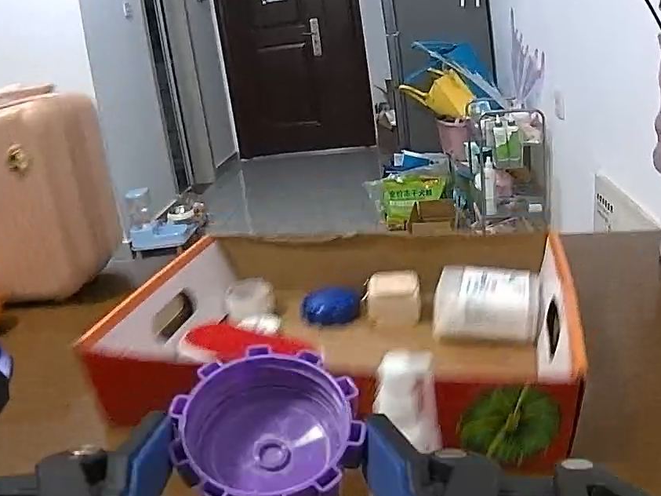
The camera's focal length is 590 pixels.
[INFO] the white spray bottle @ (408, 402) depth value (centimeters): 26.9
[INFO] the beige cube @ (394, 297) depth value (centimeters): 48.5
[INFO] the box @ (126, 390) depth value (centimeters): 39.3
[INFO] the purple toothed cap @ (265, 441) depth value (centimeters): 14.5
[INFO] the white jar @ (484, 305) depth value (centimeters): 42.9
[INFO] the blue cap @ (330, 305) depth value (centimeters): 51.2
